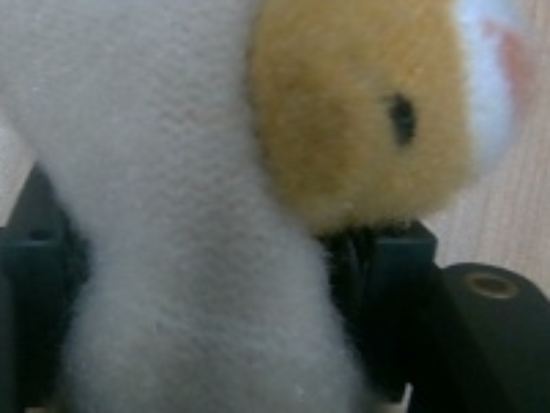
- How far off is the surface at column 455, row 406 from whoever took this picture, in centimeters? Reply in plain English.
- Seen from the camera, the surface at column 455, row 406 lies at a depth of 7 centimeters.
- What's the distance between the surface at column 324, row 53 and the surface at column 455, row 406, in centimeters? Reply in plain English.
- The Euclidean distance from the surface at column 324, row 53 to the surface at column 455, row 406 measures 4 centimeters.
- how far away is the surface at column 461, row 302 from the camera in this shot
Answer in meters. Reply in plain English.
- The depth of the surface at column 461, row 302 is 0.08 meters.
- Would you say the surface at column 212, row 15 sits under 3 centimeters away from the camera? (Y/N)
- N.
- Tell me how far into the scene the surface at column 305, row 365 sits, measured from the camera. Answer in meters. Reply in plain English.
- The camera is separated from the surface at column 305, row 365 by 0.08 meters.
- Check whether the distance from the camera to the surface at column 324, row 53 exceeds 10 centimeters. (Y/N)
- N.
